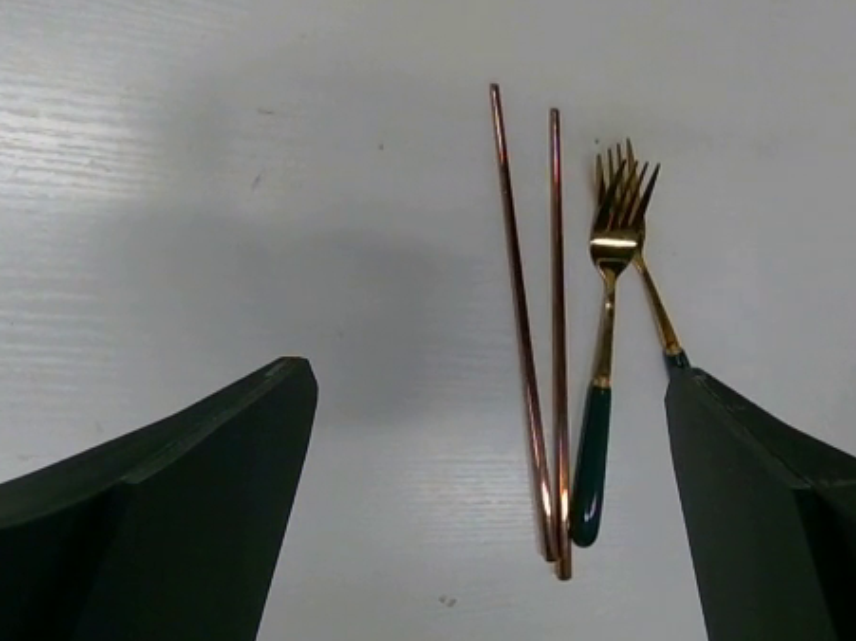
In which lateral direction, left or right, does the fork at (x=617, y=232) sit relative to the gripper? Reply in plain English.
To grasp the fork at (x=617, y=232), the jaws have to slide right.
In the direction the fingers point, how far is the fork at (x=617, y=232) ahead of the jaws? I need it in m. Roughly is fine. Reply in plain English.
For the fingertips to be even with the fork at (x=617, y=232), the arm must advance 0.16 m.
